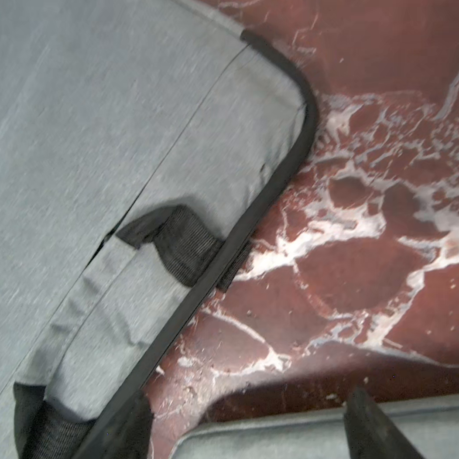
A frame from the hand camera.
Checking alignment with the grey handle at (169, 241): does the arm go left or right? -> Left
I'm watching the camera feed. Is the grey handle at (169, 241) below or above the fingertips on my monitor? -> Above
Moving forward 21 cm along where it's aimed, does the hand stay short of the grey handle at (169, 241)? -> No
